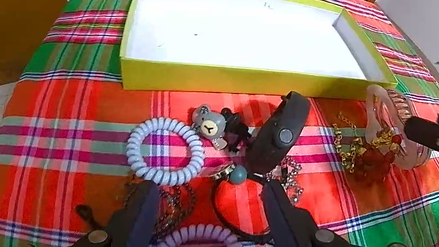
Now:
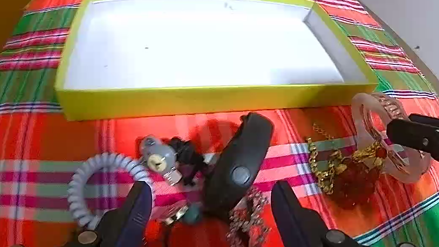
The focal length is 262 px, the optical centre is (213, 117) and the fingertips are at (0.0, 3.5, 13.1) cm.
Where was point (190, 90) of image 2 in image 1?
[239, 69]
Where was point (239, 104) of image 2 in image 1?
[276, 89]
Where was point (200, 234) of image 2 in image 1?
[242, 192]
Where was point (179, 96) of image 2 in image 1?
[230, 74]
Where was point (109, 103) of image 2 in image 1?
[166, 75]
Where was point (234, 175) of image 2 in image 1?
[280, 135]
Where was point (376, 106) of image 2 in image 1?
[386, 97]
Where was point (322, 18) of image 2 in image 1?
[349, 24]
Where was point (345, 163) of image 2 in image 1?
[365, 147]
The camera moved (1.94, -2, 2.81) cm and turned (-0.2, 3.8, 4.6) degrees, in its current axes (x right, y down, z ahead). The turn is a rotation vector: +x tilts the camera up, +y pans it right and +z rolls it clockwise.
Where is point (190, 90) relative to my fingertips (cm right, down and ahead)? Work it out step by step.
In image 1: (239, 69)
Lens distortion: small
Without the rotation = (239, 69) rotated by (0.2, -3.8, -4.6) degrees = (218, 67)
Parallax in x = 218 - 190 = 28 px
Pixels from centre = 218 - 213 = 5 px
Depth = (focal length · move right - pixels from centre · move ahead) / parallax = (262 · 1.94 - 5 · 2.81) / 28 = (508.28 - 14.05) / 28 = 494.23 / 28 = 17.7 cm
Right of the camera = (x - centre x) · depth / focal length = (190 - 213) · 17.7 / 262 = -1.6 cm
Down from the camera = (y - centre y) · depth / focal length = (90 - 117) · 17.7 / 262 = -1.8 cm
Offset = (right, down, depth) - fingertips = (-1.6, -1.8, 17.7) - (0.0, 3.5, 13.1) = (-1.6, -5.3, 4.6) cm
Between the fingers? no
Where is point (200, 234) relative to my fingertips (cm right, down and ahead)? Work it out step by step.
In image 1: (242, 192)
Lens distortion: too large to triangulate
Depth by eye ≈ 14.4 cm
Right of the camera ≈ -0.8 cm
Down from the camera ≈ 7.0 cm
Offset = (right, down, depth) - fingertips = (-0.8, 7.0, 14.4) - (0.0, 3.5, 13.1) = (-0.8, 3.5, 1.3) cm
Between the fingers? no
